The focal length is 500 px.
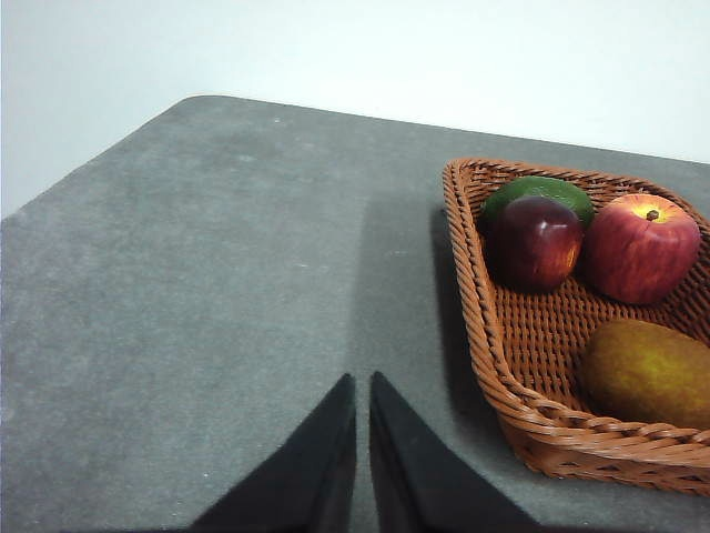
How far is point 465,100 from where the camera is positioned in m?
0.678

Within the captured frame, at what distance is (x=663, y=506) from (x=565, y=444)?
0.278 feet

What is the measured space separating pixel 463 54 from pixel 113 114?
0.485m

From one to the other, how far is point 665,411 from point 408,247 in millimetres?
218

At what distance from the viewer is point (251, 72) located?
670 millimetres

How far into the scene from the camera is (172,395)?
256mm

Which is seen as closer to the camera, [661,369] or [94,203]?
[661,369]

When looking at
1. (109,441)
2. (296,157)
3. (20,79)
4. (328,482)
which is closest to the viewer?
(328,482)

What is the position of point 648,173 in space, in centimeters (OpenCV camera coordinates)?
(35.8, -11.7, 63.6)

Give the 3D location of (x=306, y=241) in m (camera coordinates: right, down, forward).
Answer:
(-0.045, -0.020, 0.399)

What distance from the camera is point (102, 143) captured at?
0.736 meters

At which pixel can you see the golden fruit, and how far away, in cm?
[649,374], 24.6 cm

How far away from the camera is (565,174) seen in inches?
17.03

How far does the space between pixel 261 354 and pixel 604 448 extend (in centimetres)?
17.9

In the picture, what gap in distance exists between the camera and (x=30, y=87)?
69.2 cm

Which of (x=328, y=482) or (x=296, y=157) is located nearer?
(x=328, y=482)

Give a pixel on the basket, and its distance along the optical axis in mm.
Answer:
[488, 355], 227 mm

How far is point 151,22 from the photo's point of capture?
2.101 ft

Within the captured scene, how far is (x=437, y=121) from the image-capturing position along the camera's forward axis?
27.39 inches
